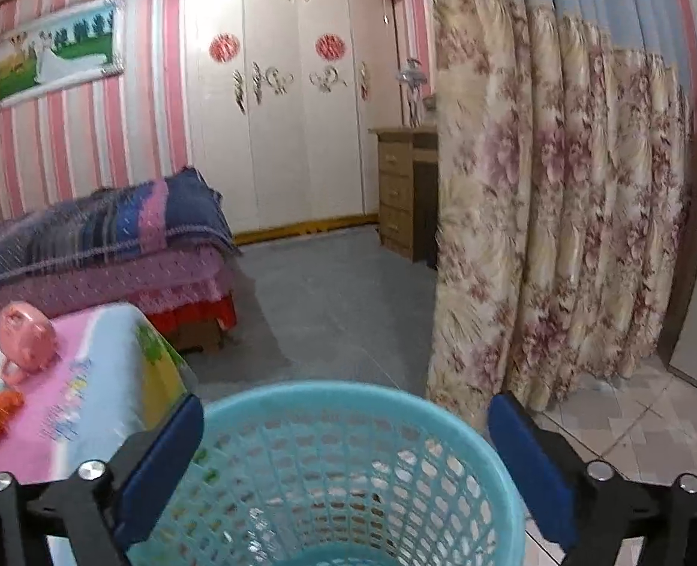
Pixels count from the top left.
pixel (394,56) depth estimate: 2.50 metres
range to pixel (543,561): 0.49 metres
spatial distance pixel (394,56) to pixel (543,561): 3.07 metres
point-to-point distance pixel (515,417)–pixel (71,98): 3.40 metres
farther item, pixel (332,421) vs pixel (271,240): pixel (271,240)
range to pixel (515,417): 0.09 metres
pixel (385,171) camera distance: 2.12 metres
